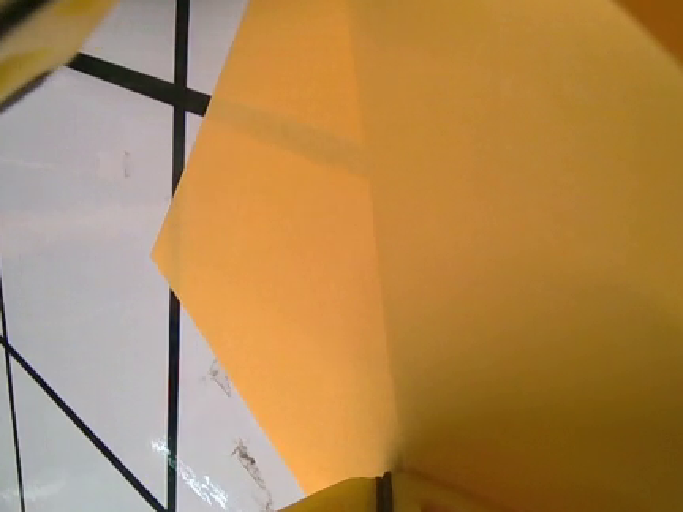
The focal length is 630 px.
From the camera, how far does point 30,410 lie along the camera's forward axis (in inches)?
8.21

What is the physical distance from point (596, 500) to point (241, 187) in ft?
0.233

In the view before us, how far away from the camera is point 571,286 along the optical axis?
0.223ft

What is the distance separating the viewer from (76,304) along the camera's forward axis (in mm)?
164

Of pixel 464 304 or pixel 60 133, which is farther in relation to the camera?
pixel 60 133

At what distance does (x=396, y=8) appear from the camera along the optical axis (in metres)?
0.078

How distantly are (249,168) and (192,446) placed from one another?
0.220 ft

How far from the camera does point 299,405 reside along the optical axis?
0.106 meters

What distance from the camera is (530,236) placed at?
70 millimetres

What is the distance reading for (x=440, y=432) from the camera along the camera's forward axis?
8.5 cm

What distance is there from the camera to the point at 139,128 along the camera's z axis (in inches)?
4.92

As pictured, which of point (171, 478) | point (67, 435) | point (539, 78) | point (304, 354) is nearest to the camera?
point (539, 78)

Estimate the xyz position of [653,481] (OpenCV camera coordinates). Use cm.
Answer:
(3.4, 2.5, 6.5)

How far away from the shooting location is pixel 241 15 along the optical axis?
9.8cm

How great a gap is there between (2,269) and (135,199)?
0.309 feet

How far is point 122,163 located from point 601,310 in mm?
102

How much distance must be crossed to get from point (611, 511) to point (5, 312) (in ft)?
0.641

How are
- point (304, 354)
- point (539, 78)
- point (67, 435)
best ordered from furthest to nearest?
point (67, 435) > point (304, 354) > point (539, 78)

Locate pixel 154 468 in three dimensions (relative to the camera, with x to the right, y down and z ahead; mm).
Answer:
(-45, 52, 152)

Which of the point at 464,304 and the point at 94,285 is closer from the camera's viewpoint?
the point at 464,304

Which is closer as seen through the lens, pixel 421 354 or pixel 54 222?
pixel 421 354

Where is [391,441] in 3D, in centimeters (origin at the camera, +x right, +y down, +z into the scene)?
(0.8, 2.8, 9.2)

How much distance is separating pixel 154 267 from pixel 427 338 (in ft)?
0.230
